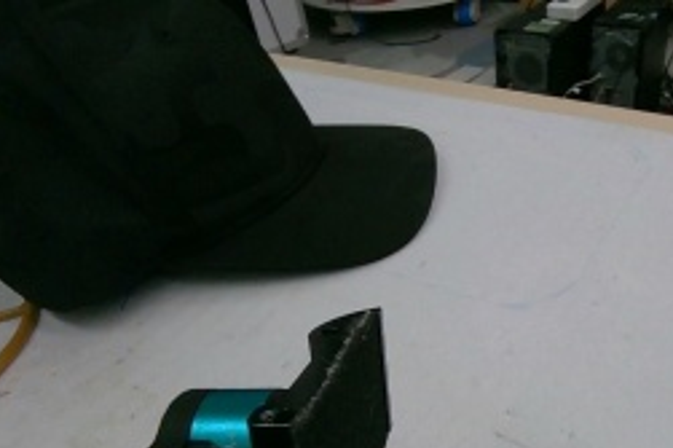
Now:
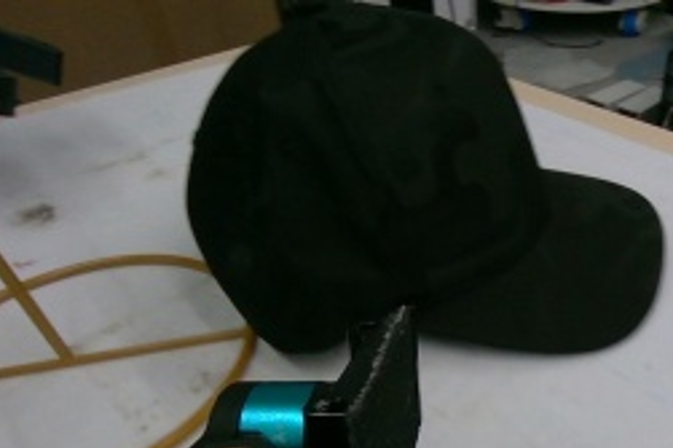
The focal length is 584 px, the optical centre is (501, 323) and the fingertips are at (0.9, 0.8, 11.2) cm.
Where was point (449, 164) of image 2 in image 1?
[189, 106]
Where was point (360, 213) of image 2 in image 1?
[103, 160]
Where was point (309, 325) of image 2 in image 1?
[76, 280]
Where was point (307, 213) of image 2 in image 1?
[47, 168]
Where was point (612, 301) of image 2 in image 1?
[389, 215]
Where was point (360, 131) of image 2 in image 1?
[84, 81]
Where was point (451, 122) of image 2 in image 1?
[184, 66]
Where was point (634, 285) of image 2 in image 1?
[407, 199]
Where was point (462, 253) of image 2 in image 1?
[227, 190]
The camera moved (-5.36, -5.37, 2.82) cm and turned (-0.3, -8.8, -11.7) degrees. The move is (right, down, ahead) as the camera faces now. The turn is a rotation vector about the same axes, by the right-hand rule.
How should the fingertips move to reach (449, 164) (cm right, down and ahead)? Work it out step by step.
Same point in image 1: (189, 106)
Lens distortion: small
Corrected for the turn = (189, 106) rotated by (0.3, 8.8, 11.7) degrees = (342, 69)
Parallax in x = 342 − 449 = -107 px
Pixels from centre = 342 − 501 = -159 px
Depth = (focal length × move right − pixels from centre × move ahead) ÷ parallax = (584 × (-5.36) − (-159) × 2.82) ÷ (-107) = (-3130.24 − (-448.38)) ÷ (-107) = -2681.86 ÷ (-107) = 25.1 cm
Right of the camera = (x − centre x) × depth ÷ focal length = (449 − 501) × 25.1 ÷ 584 = -2.2 cm
Down from the camera = (y − centre y) × depth ÷ focal length = (164 − 323) × 25.1 ÷ 584 = -6.8 cm
From the fingertips = (right, down, depth) − fingertips = (-2.2, -6.8, 25.1) − (0.9, 0.8, 11.2) = (-3.1, -7.6, 13.9) cm
Would the fingertips close on that exact spot? no
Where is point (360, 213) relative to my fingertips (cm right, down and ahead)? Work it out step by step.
Same point in image 1: (103, 160)
Lens distortion: small
Corrected for the turn = (103, 160) rotated by (0.3, 8.8, 11.7) degrees = (259, 107)
Parallax in y = 107 − 213 = -106 px
Pixels from centre = 107 − 323 = -216 px
Depth = (focal length × move down − pixels from centre × move ahead) ÷ parallax = (584 × (-5.37) − (-216) × 2.82) ÷ (-106) = (-3136.08 − (-609.12)) ÷ (-106) = -2526.96 ÷ (-106) = 23.8 cm
Right of the camera = (x − centre x) × depth ÷ focal length = (360 − 501) × 23.8 ÷ 584 = -5.7 cm
Down from the camera = (y − centre y) × depth ÷ focal length = (213 − 323) × 23.8 ÷ 584 = -4.5 cm
From the fingertips = (right, down, depth) − fingertips = (-5.7, -4.5, 23.8) − (0.9, 0.8, 11.2) = (-6.6, -5.3, 12.6) cm
Would the fingertips close on that exact spot? no
